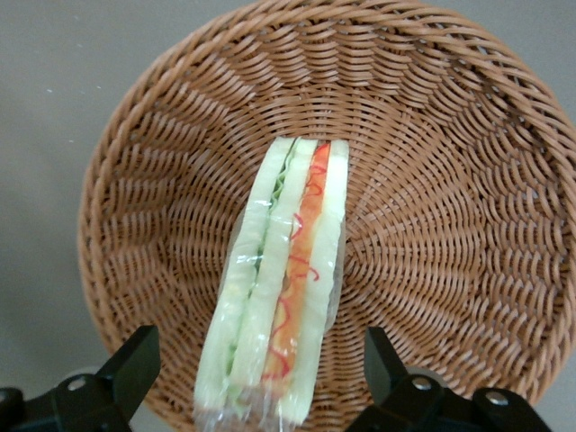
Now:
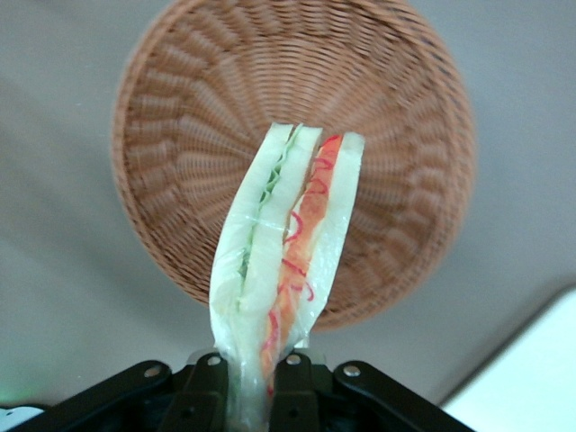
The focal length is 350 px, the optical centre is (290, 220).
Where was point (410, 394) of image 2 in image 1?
on the gripper
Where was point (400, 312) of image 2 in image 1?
out of view
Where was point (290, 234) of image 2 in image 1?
moved
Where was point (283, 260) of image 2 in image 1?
moved
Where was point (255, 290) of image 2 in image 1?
moved
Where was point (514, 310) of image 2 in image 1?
out of view
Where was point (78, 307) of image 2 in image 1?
out of view
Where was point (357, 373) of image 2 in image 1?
on the gripper
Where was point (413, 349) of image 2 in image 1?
out of view
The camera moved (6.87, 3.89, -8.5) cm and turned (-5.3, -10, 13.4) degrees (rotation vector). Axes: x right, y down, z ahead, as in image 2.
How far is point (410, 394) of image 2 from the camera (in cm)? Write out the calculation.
Same point in image 1: it moves with the camera, so can't triangulate
Depth ≈ 9.8 cm
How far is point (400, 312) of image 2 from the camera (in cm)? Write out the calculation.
Same point in image 1: out of view, so can't triangulate
Depth ≈ 35.4 cm
